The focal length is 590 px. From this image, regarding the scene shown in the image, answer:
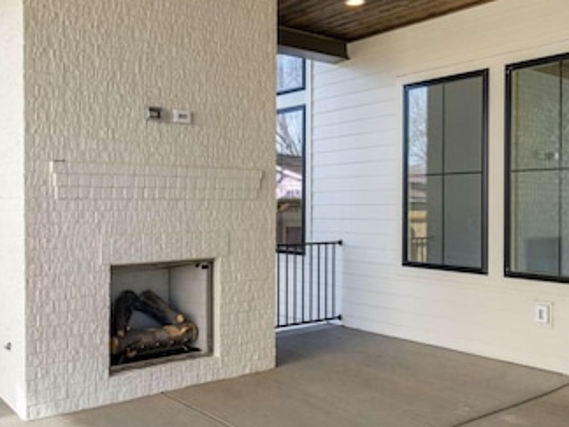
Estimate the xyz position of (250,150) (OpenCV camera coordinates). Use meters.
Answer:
(-0.28, -0.49, 4.56)

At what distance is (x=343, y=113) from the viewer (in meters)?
6.43

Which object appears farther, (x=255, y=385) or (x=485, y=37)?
(x=485, y=37)

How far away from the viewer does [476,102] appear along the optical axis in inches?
213

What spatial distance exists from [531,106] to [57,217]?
12.6ft

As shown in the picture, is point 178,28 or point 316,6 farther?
point 316,6

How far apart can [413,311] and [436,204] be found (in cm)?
103

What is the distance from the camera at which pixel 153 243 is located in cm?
400

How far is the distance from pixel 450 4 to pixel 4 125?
12.6 feet

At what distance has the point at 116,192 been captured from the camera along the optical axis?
3.81 metres

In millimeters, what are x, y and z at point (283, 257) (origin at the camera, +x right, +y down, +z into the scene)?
(-35, 517, 7021)

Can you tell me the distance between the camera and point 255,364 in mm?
4585

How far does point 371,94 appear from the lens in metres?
6.15

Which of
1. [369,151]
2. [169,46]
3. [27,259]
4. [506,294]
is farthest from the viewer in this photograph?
[369,151]

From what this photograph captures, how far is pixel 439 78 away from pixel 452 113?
351 millimetres

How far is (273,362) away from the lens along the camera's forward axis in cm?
471

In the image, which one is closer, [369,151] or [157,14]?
[157,14]

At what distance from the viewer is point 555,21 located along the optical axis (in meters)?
4.90

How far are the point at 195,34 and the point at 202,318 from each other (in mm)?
2099

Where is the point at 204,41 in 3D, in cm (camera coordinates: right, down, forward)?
(-59, -126, 428)

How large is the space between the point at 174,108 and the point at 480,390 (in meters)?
2.90

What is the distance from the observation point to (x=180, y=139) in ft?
13.6

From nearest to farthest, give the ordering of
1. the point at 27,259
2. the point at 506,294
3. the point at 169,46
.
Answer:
the point at 27,259 → the point at 169,46 → the point at 506,294
